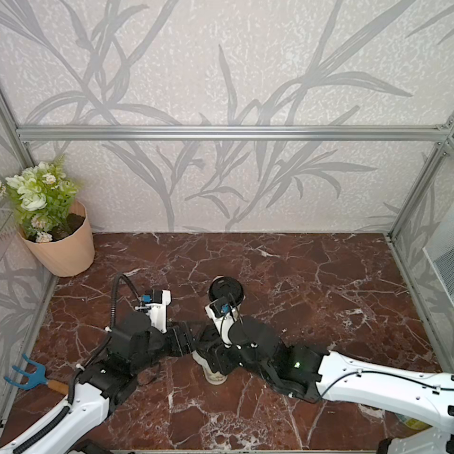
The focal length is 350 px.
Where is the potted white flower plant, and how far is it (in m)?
(56, 225), 1.057 m
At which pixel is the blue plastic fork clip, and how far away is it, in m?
(37, 378), 0.902 m
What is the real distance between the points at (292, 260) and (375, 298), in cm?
27.6
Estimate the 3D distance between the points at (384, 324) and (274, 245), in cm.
41.9
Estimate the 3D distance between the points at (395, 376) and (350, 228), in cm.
86.8
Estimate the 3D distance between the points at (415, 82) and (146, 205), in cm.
84.1
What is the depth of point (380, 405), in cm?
49.4
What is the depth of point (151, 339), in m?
0.695
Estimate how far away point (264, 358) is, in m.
0.576
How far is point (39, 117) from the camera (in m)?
0.942
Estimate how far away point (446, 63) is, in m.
0.848
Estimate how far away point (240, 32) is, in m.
0.799
